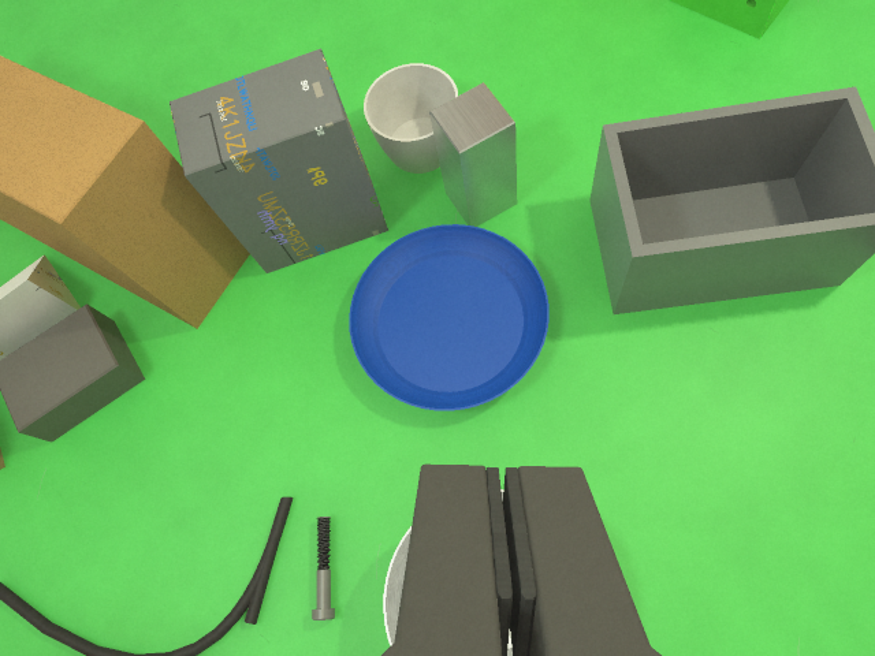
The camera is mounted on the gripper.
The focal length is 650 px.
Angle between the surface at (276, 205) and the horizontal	90°
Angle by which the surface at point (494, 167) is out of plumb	0°
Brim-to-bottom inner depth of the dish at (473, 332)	1.4 cm
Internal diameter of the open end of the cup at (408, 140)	5.8 cm
